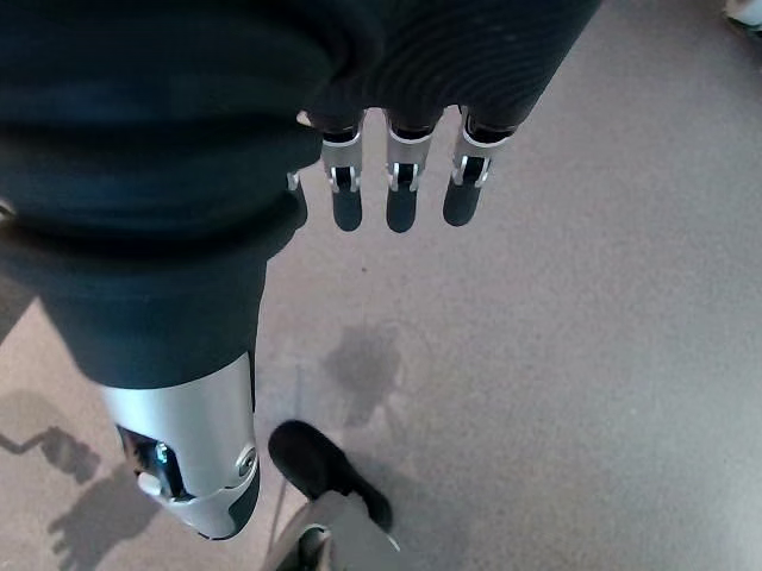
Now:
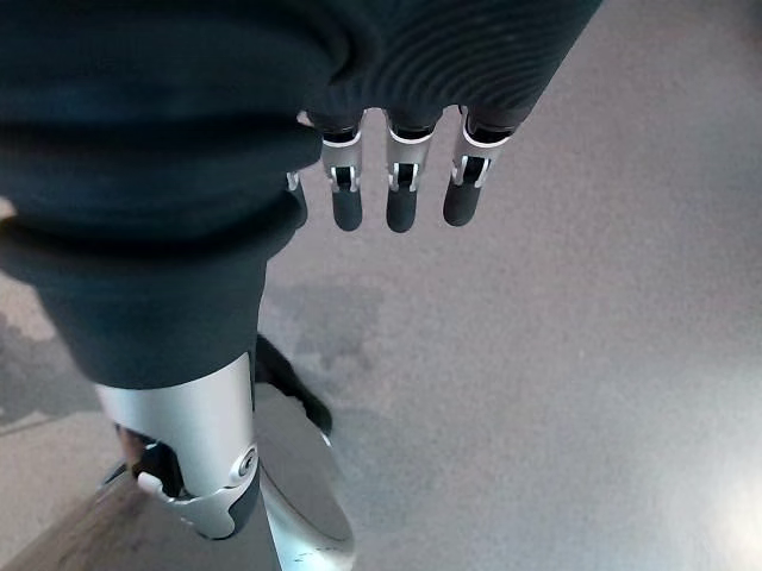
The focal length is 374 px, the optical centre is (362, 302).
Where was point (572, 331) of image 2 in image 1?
[619, 391]
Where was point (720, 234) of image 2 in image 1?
[749, 275]
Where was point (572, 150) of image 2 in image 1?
[584, 215]
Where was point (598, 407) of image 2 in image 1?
[662, 468]
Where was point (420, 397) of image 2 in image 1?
[477, 477]
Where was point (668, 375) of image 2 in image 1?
[728, 425]
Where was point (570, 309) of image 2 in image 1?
[614, 369]
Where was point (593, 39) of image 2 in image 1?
[585, 113]
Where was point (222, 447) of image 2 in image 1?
on the gripper
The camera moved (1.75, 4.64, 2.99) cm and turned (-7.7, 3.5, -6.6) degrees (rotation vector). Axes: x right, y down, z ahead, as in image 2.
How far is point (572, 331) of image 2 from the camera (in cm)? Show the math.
Same point in image 1: (619, 391)
Lens distortion: small
With the camera's turn undone = (619, 391) rotated by (7.7, -3.5, 6.6) degrees = (572, 363)
Disparity in y = 363 - 331 = 32 px
Pixels from centre = 363 - 302 = 61 px
Depth = (focal length * move down - pixels from centre * move ahead) / disparity = (374 * 4.64 - 61 * 2.99) / 32 = (1735.36 - 182.39) / 32 = 1552.97 / 32 = 48.5 cm
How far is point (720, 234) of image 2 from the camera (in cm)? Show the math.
Same point in image 1: (749, 275)
Lens distortion: small
With the camera's turn undone = (749, 275) rotated by (7.7, -3.5, 6.6) degrees = (711, 269)
Disparity in y = 269 - 234 = 35 px
Pixels from centre = 269 - 302 = -33 px
Depth = (focal length * move down - pixels from centre * move ahead) / disparity = (374 * 4.64 - (-33) * 2.99) / 35 = (1735.36 - (-98.67)) / 35 = 1834.03 / 35 = 52.4 cm
